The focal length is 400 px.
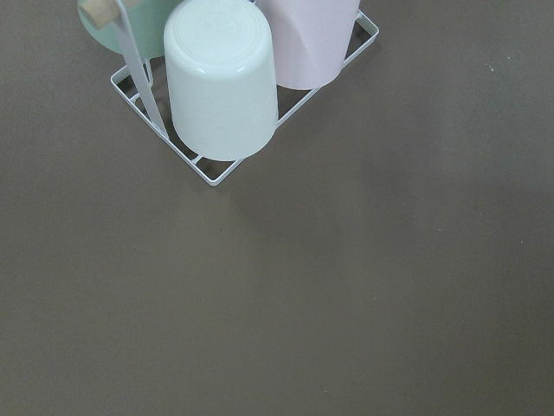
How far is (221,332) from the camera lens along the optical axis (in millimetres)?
332

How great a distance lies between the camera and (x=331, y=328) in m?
0.345

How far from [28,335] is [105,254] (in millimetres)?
83

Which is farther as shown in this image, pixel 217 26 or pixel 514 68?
pixel 514 68

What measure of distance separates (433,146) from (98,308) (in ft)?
1.098

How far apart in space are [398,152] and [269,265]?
6.49 inches

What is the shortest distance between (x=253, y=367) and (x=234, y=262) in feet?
0.288

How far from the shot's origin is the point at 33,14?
0.366 m

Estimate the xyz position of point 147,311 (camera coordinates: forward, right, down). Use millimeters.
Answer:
(328, -106, 82)

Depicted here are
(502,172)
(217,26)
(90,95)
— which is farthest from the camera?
(502,172)

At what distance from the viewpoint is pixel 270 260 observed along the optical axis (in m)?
0.349

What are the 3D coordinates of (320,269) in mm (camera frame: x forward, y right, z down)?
(353, 38, 52)

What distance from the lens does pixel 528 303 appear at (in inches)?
14.64

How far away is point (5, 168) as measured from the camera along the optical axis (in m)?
0.336

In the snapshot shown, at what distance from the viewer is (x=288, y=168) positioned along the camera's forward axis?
1.209ft

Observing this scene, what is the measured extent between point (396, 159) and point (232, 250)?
177 millimetres

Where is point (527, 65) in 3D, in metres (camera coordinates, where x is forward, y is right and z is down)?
(0.425, 0.266, -0.154)

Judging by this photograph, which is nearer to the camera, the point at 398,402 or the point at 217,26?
the point at 217,26

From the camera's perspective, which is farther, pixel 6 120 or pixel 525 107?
pixel 525 107

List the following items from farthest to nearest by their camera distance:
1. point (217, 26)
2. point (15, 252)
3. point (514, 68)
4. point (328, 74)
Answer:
point (514, 68)
point (15, 252)
point (328, 74)
point (217, 26)

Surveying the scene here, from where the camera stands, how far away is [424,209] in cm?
37.8

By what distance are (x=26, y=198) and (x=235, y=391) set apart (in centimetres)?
23.4

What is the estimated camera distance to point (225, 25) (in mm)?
212
